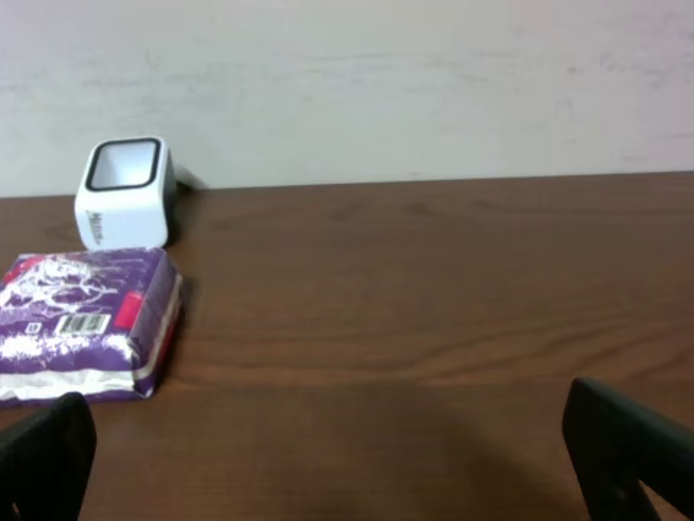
I need to know if the surface at (506, 300) is closer than 190 millimetres to the camera. nope
I need to know: is the surface at (528, 339) over 200 millimetres from the camera? yep
Could you estimate how far the surface at (324, 476) is from the camera? 261 millimetres
Compute the depth of the surface at (262, 61) in camera coordinates. 534 millimetres
The surface at (48, 410) closer than 200 millimetres to the lens? yep
From this vantage point, how far off is the surface at (217, 44)? 522 millimetres
At what distance from the camera does the surface at (324, 295) appear? 405 millimetres
